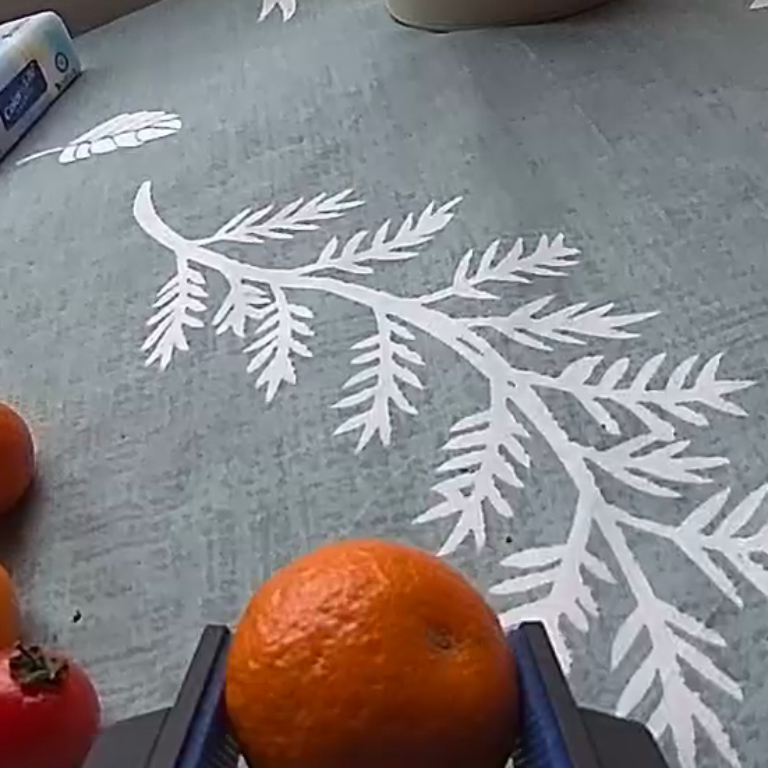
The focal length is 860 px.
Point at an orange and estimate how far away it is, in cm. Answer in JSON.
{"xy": [370, 668], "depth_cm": 9.5}
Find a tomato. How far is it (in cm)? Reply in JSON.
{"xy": [29, 705], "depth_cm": 14.0}
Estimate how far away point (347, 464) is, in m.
0.184
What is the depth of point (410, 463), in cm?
18.0
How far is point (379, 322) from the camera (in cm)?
21.5
